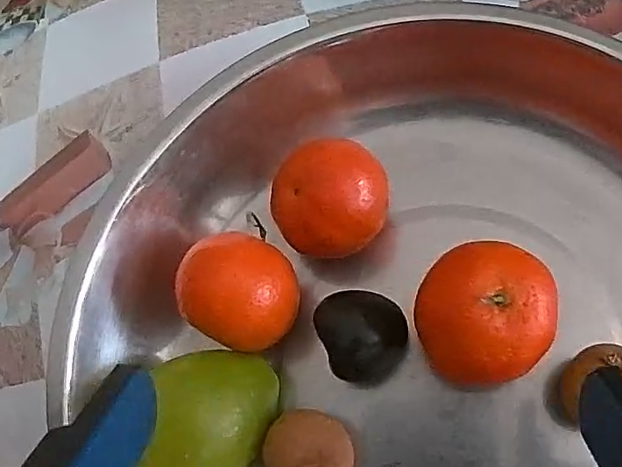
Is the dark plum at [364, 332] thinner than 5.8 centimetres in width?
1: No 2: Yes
2
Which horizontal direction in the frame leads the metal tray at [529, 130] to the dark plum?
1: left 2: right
1
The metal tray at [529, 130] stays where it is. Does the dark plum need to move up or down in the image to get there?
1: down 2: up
2
